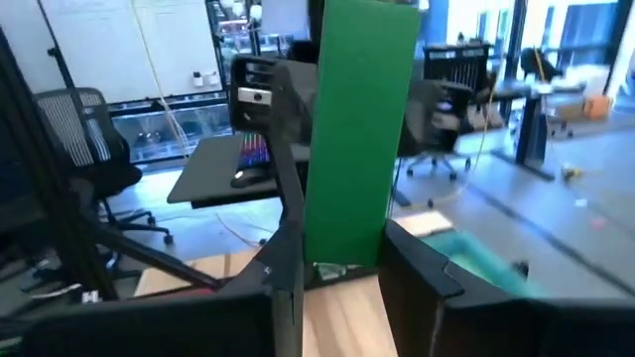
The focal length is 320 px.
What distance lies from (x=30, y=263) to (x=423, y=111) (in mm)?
2804

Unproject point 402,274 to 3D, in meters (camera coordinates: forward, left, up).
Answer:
(0.078, -0.019, -0.023)

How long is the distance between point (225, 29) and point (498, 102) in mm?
2408

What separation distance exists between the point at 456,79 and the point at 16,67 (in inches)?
88.57

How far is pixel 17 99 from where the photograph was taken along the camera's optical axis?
412 millimetres

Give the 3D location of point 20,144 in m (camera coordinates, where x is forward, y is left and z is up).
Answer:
(0.427, 0.407, 0.046)

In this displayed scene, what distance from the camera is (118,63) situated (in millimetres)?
2685

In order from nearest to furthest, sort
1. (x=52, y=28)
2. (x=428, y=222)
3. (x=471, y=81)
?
(x=428, y=222) → (x=471, y=81) → (x=52, y=28)

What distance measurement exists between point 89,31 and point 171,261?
2.862 metres

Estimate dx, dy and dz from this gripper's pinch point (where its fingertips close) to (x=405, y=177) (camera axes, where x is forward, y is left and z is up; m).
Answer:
(3.073, -0.791, 0.038)

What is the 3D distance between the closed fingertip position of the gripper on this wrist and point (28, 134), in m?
0.523

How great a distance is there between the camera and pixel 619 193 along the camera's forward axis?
8.649 feet

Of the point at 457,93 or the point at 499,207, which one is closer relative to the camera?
the point at 457,93

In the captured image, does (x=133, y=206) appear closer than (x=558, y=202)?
No

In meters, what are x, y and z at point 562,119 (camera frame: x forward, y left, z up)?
(3.780, -2.817, 0.705)

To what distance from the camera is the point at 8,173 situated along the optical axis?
174.5 centimetres

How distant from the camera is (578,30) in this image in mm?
3897

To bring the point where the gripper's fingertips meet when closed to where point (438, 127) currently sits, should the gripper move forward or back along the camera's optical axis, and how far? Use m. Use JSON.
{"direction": "forward", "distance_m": 0.141}

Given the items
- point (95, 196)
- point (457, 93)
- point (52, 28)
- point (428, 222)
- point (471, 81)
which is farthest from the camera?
point (52, 28)

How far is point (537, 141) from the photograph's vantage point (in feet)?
10.089

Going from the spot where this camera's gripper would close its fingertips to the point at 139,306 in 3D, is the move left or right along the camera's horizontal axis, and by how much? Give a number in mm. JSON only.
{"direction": "left", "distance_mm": 31}

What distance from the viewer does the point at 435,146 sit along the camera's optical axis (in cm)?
25.8

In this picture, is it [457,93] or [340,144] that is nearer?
[340,144]

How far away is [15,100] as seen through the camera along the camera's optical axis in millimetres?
411

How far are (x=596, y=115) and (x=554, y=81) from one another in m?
1.965

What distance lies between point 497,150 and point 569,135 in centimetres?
109.5

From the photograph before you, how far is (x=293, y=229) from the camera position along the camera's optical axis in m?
0.095
